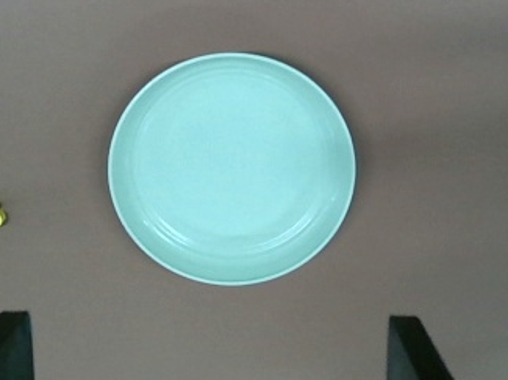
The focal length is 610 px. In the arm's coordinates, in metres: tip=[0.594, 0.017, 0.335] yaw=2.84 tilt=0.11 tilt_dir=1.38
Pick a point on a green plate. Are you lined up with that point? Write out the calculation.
Green plate: pixel (233, 171)
Going straight down, the gripper lands at: (232, 89)
Offset right in the picture ≈ 0.000 m
Offset up in the picture ≈ -0.071 m
Picture right, in the arm's axes = (cos(yaw), sin(yaw)) = (cos(2.84), sin(2.84)) = (-0.955, 0.297)
Picture up, in the arm's axes = (-sin(yaw), cos(yaw)) = (-0.297, -0.955)
Move = offset right × picture right + offset up × picture up = 0.000 × (-0.955, 0.297) + (-0.071) × (-0.297, -0.955) = (0.021, 0.068) m
Goal = tip + move = (0.594, 0.017) + (0.021, 0.068) = (0.615, 0.085) m
Length of the move = √(0.021² + 0.068²) = 0.071 m
Lined up (within 0.02 m)? 0.071 ≥ 0.02, so no
